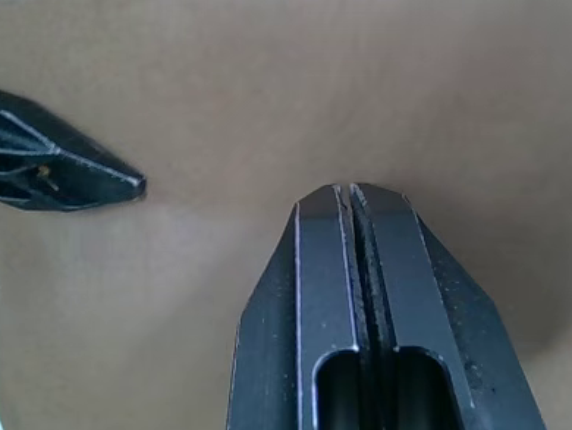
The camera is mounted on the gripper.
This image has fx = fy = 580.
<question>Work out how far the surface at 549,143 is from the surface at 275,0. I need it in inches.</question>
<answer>1.8 inches</answer>
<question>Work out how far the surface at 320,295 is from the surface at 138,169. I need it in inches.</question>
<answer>2.2 inches</answer>
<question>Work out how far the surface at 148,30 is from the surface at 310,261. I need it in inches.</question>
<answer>1.9 inches</answer>
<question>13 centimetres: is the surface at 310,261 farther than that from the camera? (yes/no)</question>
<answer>no</answer>
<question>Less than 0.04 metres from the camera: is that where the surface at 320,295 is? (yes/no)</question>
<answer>no</answer>
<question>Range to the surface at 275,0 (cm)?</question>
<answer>8.5 centimetres</answer>
